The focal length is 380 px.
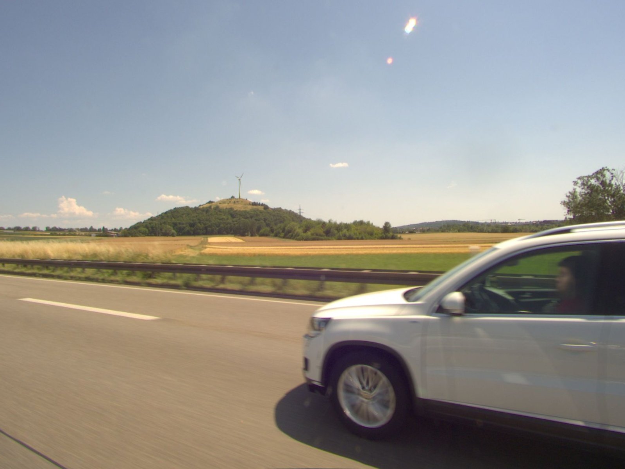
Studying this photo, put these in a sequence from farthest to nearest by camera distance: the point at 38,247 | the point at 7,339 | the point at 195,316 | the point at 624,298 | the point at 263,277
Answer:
the point at 38,247
the point at 263,277
the point at 195,316
the point at 7,339
the point at 624,298

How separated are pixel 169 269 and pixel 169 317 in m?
6.84

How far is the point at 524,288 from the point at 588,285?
72 centimetres

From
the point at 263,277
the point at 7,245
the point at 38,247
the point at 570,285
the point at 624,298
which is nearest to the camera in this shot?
the point at 570,285

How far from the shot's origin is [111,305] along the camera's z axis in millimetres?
9629

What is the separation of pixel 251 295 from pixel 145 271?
6784 mm

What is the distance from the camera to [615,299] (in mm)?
3479

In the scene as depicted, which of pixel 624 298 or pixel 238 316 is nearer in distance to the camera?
pixel 624 298

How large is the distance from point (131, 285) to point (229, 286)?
4.47m

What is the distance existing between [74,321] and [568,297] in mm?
8319

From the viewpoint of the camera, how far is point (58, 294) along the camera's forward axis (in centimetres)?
1193

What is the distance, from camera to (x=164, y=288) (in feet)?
45.5

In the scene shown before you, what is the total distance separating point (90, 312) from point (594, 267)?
9.33 m

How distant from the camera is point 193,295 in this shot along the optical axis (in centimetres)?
1182

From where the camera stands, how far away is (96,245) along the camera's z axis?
28.3 m

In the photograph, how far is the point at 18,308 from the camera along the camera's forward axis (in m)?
9.09

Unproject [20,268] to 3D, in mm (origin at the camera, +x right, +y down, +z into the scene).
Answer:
(-16405, 1847, 21412)

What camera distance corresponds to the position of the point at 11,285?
1454 cm

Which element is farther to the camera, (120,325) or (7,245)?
(7,245)

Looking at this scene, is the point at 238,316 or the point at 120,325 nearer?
the point at 120,325

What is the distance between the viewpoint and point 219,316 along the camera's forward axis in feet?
27.0

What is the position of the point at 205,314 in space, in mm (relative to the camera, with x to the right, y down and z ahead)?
(-2382, 1707, 8438)

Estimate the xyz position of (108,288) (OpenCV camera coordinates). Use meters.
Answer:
(-7.37, 1.87, 13.71)
